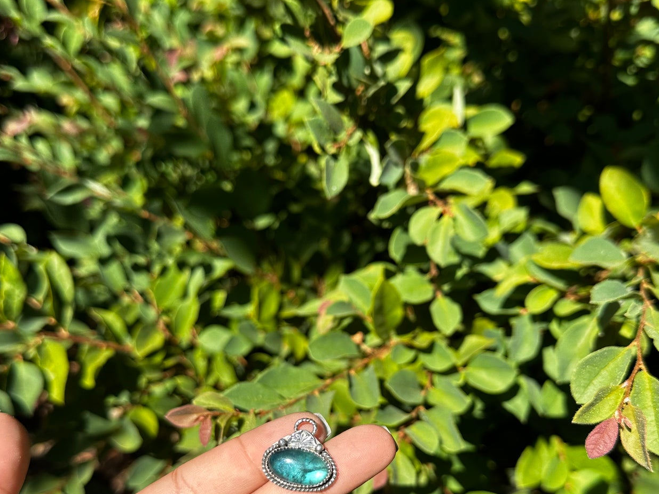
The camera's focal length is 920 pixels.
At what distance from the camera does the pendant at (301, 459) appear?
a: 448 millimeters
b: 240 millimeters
b
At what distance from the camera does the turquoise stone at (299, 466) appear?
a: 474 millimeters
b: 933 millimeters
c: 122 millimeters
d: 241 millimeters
d
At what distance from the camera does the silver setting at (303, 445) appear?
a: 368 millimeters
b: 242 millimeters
b
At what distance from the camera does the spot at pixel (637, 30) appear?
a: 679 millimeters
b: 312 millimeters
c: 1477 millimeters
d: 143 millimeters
b
